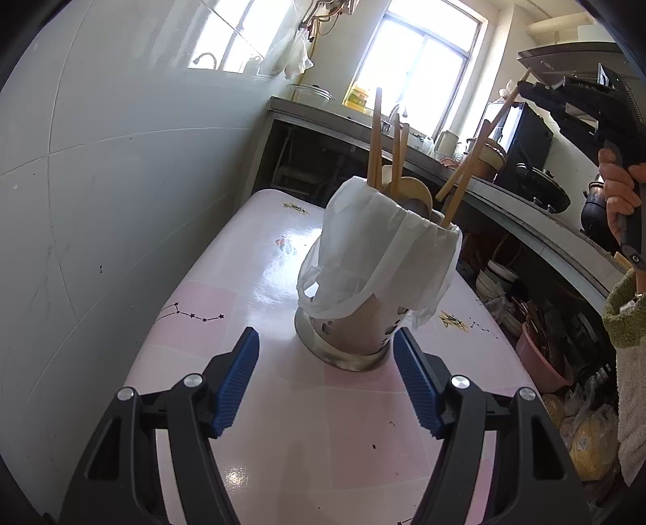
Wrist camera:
Query: depth of the spot at pixel (473, 313)
Answer in metres. Roughly is fine.
Result: Roughly 0.45 metres from the viewpoint.
Query: Kindly provide the distance between the spot at pixel (263, 199) and the spot at pixel (308, 442). Answer in metres. Roughly is fine.
Result: It comes to 0.51 metres.
Query: For this image, determine the depth of the spot at pixel (459, 350). Answer in metres. Roughly is fine.
Result: It's roughly 0.33 metres from the lens.
Query: Determine the distance from the spot at pixel (126, 171) to the spot at pixel (473, 313). Answer in metres. Roughly is fine.
Result: Best guess: 0.75 metres.
Query: closest to cam between the spot at pixel (308, 442) and the spot at pixel (263, 199)?
Result: Pretty sure it's the spot at pixel (308, 442).
Query: Please report the distance between the lens and the spot at pixel (267, 179). Answer in metres. Roughly is fine.
Result: Roughly 1.50 metres.
Query: The spot at pixel (331, 227) and the spot at pixel (126, 171): which is further from the camera?
Result: The spot at pixel (126, 171) is farther.
